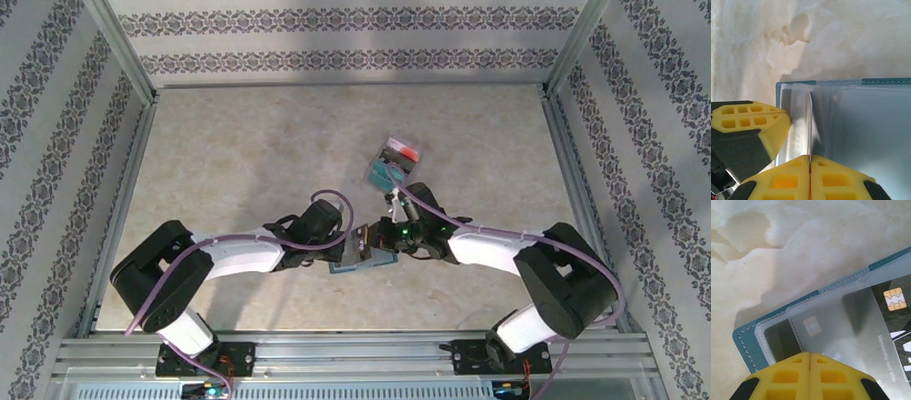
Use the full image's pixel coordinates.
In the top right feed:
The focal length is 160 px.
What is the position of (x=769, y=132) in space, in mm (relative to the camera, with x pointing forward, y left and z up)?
(124, 32, -25)

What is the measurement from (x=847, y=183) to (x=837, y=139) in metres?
0.060

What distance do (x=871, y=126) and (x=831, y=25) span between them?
0.268 feet

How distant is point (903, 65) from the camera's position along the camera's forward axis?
95 mm

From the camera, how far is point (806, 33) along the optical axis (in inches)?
5.81

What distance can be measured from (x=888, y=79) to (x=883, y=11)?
0.138ft

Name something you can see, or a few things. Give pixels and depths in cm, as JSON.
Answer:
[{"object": "thin pale sheet", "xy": [810, 125], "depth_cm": 13.4}]

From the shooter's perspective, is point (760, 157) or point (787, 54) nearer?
point (760, 157)

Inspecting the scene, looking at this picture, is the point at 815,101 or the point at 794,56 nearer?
the point at 815,101

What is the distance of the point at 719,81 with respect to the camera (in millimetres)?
318

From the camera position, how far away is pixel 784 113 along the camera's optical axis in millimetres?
149

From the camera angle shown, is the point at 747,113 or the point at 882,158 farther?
the point at 747,113

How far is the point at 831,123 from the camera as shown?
0.430ft

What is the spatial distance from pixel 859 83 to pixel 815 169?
0.068 meters

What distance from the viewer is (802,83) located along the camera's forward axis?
155mm

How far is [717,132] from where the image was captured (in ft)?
0.366

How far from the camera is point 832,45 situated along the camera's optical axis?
129 millimetres

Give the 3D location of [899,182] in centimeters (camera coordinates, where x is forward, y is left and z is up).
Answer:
(9.4, -5.1, -4.8)
